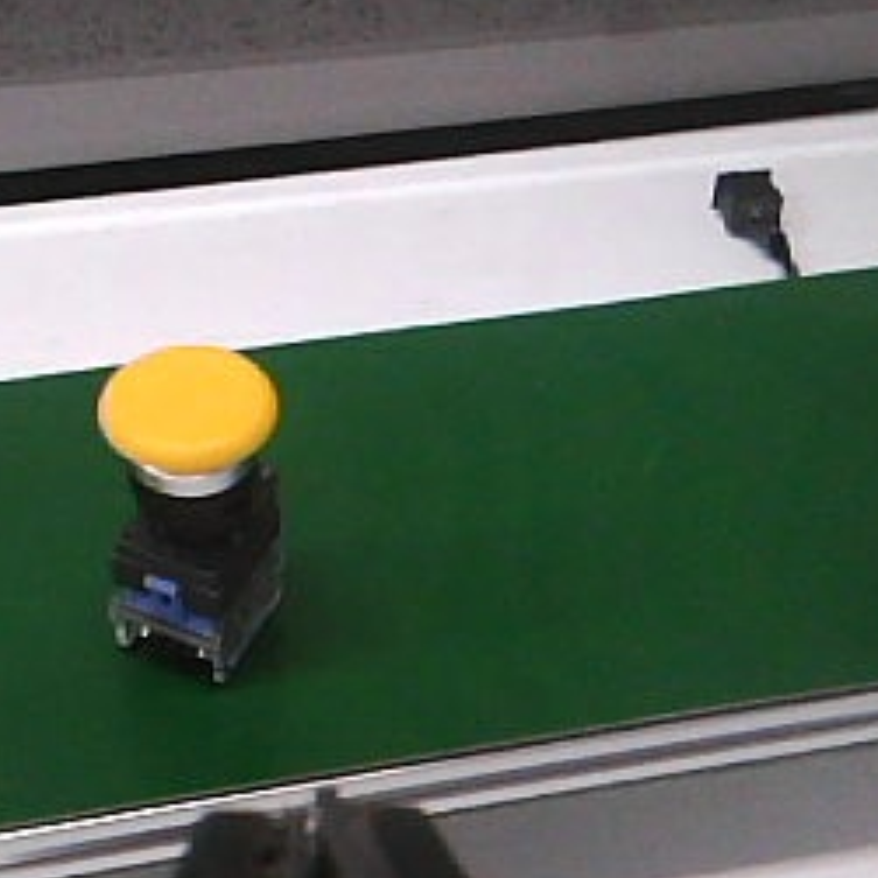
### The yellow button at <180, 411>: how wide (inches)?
Maybe 1.4 inches.

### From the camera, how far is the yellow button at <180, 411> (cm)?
Estimated at 34.6 centimeters.

